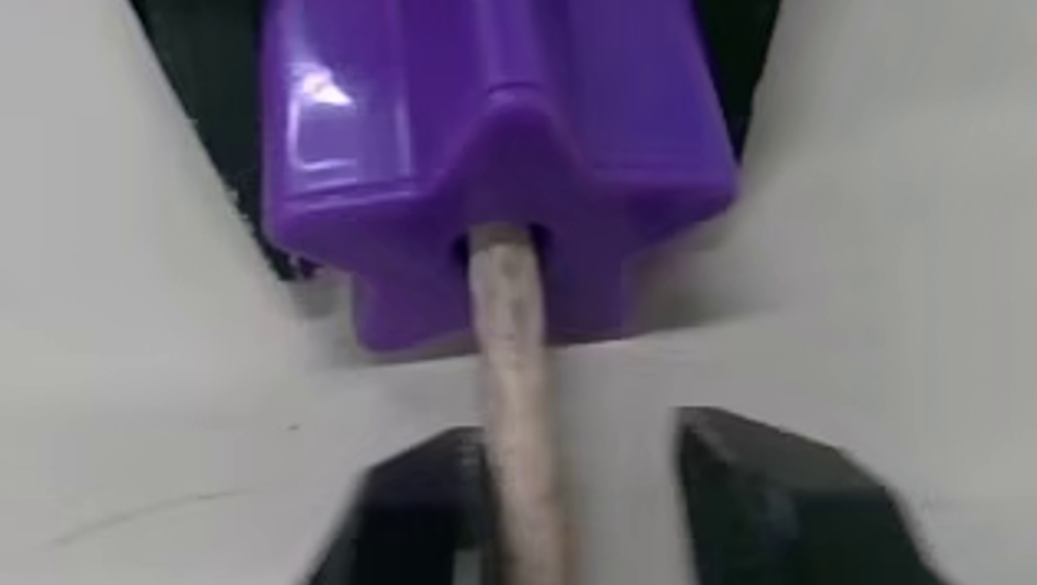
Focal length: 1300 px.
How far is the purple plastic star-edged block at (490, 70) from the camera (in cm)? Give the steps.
Physical size: about 3.4 cm
Edges: (264, 83), (706, 59)
Size in the image = sqrt((706 - 264)^2 + (83 - 59)^2) = 443 px
Distance = focal length * physical size / size in the image = 1300 * 3.4 / 443 = 10.0 cm
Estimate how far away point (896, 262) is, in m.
0.11
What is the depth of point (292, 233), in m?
0.10
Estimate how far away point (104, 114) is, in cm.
11.8
